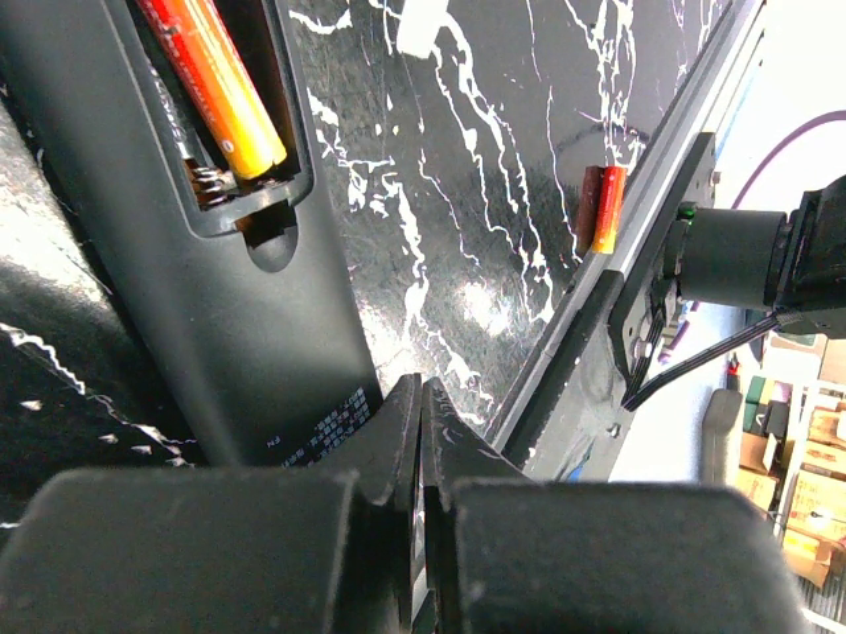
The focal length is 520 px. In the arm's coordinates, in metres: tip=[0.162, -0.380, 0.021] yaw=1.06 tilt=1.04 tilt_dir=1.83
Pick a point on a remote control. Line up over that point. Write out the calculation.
Remote control: pixel (251, 330)
Spot straight below the gripper: (384, 378)
Error right in the picture ~ -0.056 m
Error up in the picture ~ 0.028 m
Picture right, in the arm's axes = (cos(yaw), sin(yaw)) = (cos(1.06), sin(1.06)) = (0.489, 0.872)
Picture up, in the arm's axes = (-sin(yaw), cos(yaw)) = (-0.872, 0.489)
Move = error right * picture right + error up * picture up = -0.056 * (0.489, 0.872) + 0.028 * (-0.872, 0.489) = (-0.052, -0.035) m
New position = tip + move = (0.162, -0.380) + (-0.052, -0.035) = (0.110, -0.415) m
Length of the move = sqrt((-0.052)**2 + (-0.035)**2) = 0.063 m
Lined up to begin with (within 0.02 m)? 0.063 >= 0.02, so no
